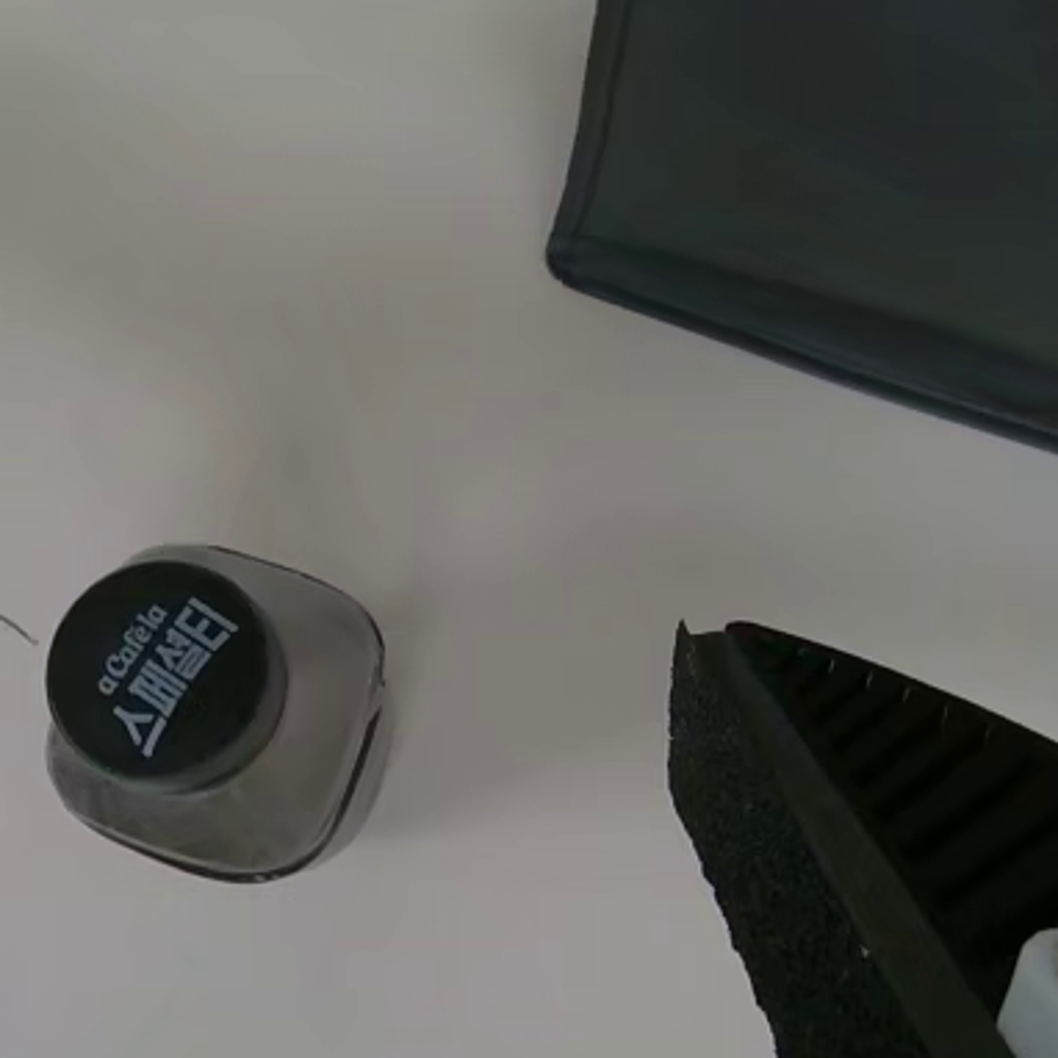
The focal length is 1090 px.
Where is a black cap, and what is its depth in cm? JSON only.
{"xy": [167, 674], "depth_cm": 18.3}
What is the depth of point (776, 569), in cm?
34.9
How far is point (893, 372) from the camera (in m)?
0.350
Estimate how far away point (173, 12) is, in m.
0.411
